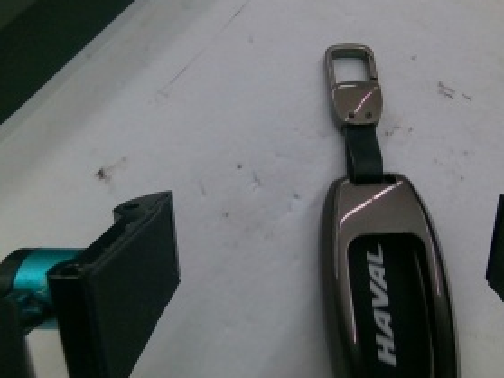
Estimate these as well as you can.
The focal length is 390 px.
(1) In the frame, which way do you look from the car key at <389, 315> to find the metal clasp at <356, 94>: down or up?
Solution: up
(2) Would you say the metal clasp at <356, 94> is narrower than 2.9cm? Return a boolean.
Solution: true
